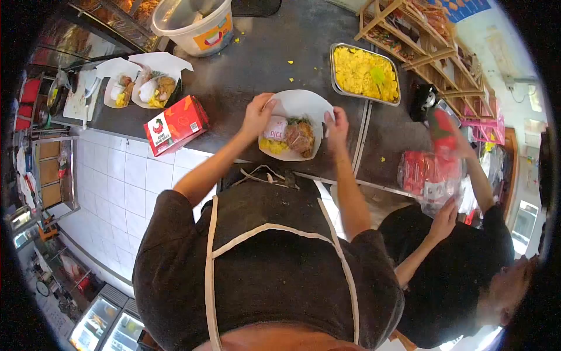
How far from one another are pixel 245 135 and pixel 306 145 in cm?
21.5

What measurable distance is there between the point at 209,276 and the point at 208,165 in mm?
259

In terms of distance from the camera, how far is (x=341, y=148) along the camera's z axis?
0.453 meters

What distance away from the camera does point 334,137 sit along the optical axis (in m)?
0.459

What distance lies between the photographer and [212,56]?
0.507 m

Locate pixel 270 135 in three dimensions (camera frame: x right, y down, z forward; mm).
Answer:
(-30, -114, 532)

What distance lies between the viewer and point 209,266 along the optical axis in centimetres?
16.3

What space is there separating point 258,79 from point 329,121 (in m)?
0.283

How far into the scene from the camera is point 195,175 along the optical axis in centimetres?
34.7

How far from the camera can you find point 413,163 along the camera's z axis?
1.935ft

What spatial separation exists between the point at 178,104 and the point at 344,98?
21.62 inches

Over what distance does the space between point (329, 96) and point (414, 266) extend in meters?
0.652

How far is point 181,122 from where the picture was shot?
419mm

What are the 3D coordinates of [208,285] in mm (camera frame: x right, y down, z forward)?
(-72, 113, 144)

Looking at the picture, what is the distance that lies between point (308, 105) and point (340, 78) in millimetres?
165

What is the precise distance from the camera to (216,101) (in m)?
0.534

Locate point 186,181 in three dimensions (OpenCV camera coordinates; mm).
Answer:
(-194, 16, 335)

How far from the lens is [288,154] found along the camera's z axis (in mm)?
547
